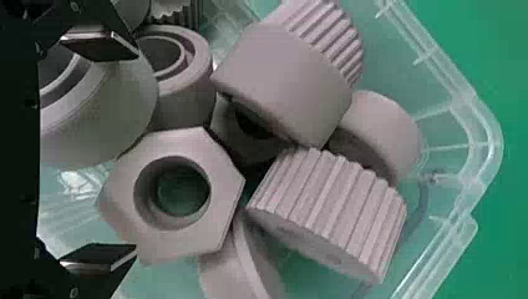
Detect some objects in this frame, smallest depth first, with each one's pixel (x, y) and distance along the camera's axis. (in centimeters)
gray round plastic part: [91, 113], 15.8 cm
gray round plastic part: [325, 207], 16.0 cm
gray round plastic part: [293, 72], 16.3 cm
gray hexagonal nut: [127, 199], 18.6 cm
gray round plastic part: [243, 268], 19.8 cm
gray round plastic part: [181, 59], 21.9 cm
clear plastic bin: [462, 151], 22.6 cm
gray round plastic part: [375, 132], 22.7 cm

